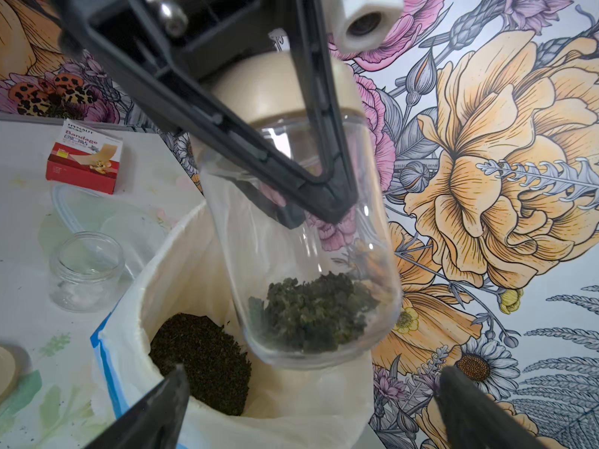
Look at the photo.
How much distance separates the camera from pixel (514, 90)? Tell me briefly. 35.9 centimetres or so.
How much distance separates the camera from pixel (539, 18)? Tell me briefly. 33.3 centimetres or so.
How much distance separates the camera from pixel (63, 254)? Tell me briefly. 44.6 centimetres or so.
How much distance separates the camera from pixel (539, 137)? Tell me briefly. 35.2 centimetres or so.
